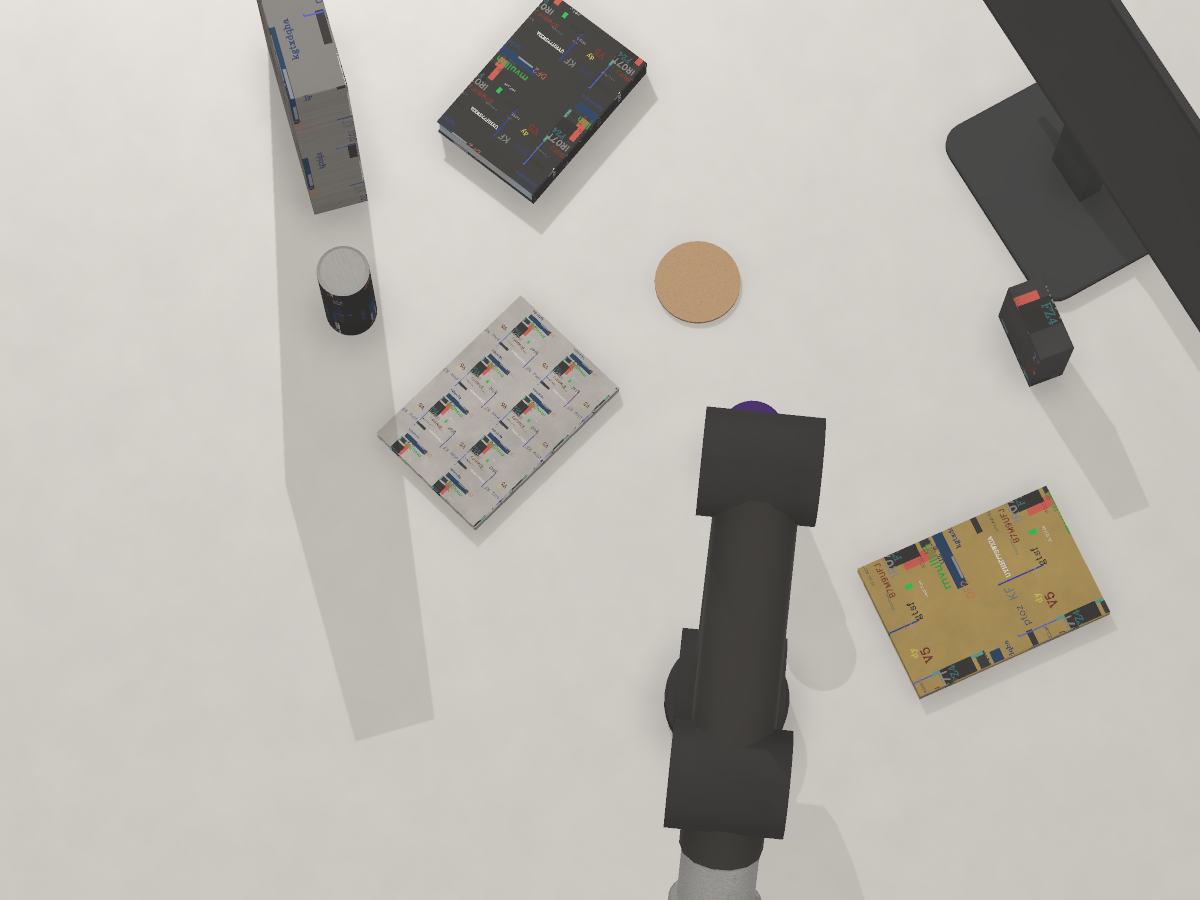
[request] What's the distance between the book near 542,97 and pixel 1060,105? Round it. Don't use digits.
[reply] Fifty-four centimetres.
[request] Give an estimate of the distance between the can near 347,290 and pixel 948,549. Round it. Don't use digits.
[reply] Sixty-six centimetres.
[request] Pixel 671,860 from pixel 250,481, distance? Round it. Don't use digits.
[reply] Fifty-eight centimetres.
[request] what is distance of the can near 347,290 to the camera
Round it. Don't use digits.
[reply] Three hundred thirty-five centimetres.
[request] I'd like the distance from the camera to pixel 1060,105. Round it. Don't use digits.
[reply] Three hundred thirty-eight centimetres.
[request] Find the distance between the book near 542,97 and the camera. Round it. Don't use digits.
[reply] Three hundred fifty-two centimetres.
